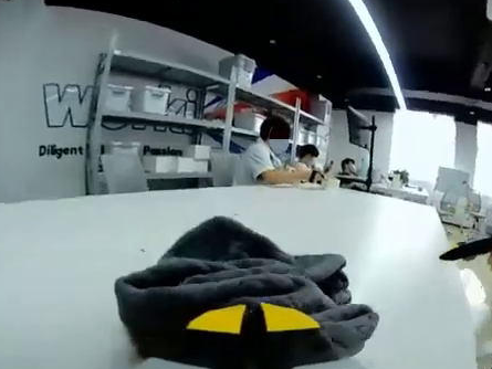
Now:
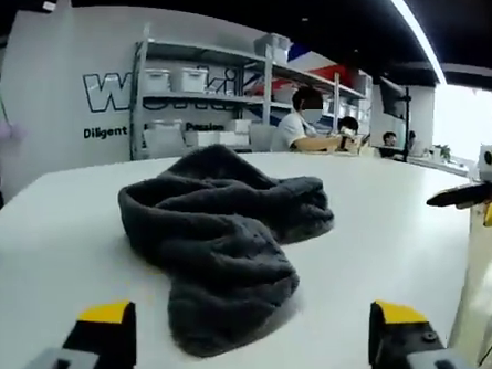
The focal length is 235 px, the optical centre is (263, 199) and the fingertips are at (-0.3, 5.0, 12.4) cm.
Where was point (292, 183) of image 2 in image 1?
[319, 265]
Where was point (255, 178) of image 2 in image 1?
[271, 253]
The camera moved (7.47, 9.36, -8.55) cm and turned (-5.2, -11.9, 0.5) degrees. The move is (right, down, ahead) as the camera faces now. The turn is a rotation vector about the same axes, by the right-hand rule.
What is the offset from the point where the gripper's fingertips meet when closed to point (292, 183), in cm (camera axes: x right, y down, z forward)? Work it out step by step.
Match in image 1: (319, 265)
Lens distortion: small
Corrected for the turn = (319, 265) rotated by (5.2, 11.9, -0.5) degrees = (373, 246)
Parallax in x = 373 - 292 = 81 px
Pixels from centre = 373 - 263 = 110 px
Depth = (focal length * move right - pixels from centre * move ahead) / parallax = (235 * 7.47 - 110 * (-8.55)) / 81 = (1755.45 - (-940.5)) / 81 = 2695.95 / 81 = 33.3 cm
Right of the camera = (x - centre x) * depth / focal length = (292 - 263) * 33.3 / 235 = 4.1 cm
Down from the camera = (y - centre y) * depth / focal length = (183 - 199) * 33.3 / 235 = -2.3 cm
Offset = (right, down, depth) - fingertips = (4.1, -2.3, 33.3) - (-0.3, 5.0, 12.4) = (4.4, -7.3, 20.9) cm
Between the fingers? no
